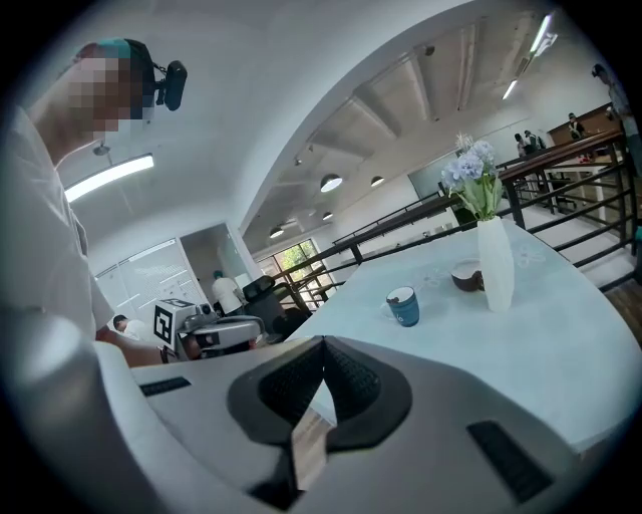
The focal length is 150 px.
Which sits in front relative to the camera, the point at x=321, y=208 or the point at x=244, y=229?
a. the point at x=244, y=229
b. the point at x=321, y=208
a
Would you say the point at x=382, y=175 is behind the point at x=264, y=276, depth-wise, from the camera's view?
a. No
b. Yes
b
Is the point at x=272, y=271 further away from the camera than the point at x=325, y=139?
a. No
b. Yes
b
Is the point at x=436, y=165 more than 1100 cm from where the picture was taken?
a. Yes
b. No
b
